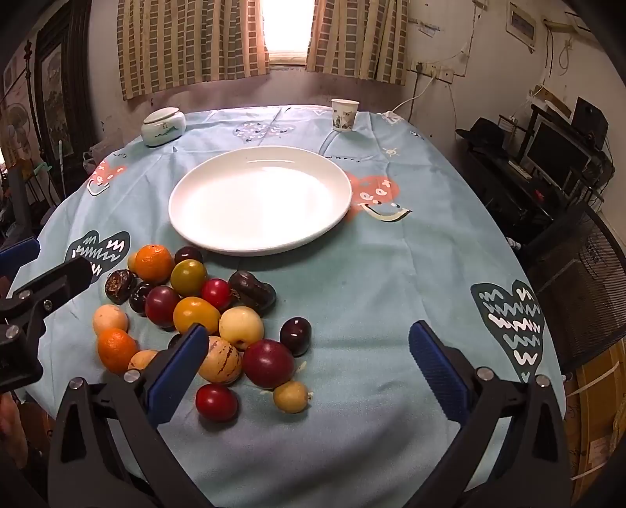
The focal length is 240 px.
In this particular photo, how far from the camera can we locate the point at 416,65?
2.797 feet

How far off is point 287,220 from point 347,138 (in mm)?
344

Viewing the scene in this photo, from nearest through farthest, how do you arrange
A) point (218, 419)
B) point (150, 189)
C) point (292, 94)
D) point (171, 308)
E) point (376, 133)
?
1. point (218, 419)
2. point (171, 308)
3. point (150, 189)
4. point (376, 133)
5. point (292, 94)

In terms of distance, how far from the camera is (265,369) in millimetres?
158

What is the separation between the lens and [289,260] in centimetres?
27.2

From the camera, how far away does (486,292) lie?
238mm

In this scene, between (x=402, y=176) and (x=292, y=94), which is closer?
(x=402, y=176)

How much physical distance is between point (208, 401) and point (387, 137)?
63.0 cm

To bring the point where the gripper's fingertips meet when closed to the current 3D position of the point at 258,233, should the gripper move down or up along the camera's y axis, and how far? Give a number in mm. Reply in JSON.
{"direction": "up", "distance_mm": 63}

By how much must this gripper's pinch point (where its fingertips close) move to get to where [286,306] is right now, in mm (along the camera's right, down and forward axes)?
(-24, 14, 103)

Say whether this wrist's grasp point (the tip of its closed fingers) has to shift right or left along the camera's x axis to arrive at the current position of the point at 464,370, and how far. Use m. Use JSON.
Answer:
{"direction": "right", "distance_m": 0.054}

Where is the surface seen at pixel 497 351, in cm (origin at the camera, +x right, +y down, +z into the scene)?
(20.0, 10.3, 18.4)

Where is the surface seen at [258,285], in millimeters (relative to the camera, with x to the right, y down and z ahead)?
(-45, 26, 205)

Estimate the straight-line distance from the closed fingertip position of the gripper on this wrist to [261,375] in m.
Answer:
0.07

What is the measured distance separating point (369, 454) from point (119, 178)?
641 mm

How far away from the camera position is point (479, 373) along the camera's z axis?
61mm

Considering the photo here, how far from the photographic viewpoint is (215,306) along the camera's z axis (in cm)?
20.7

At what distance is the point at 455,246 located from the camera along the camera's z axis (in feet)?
0.95

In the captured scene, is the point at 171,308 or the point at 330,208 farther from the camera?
the point at 330,208

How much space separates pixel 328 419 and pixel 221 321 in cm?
11.9

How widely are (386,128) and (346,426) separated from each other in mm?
690

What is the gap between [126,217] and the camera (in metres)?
0.31

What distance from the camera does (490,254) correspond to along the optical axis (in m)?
0.28

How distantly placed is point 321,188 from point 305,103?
1.00 metres

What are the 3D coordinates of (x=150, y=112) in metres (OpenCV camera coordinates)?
(-0.969, -0.865, 1.019)

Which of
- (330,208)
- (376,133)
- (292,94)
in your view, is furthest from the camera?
(292,94)

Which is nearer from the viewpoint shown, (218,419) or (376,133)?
(218,419)
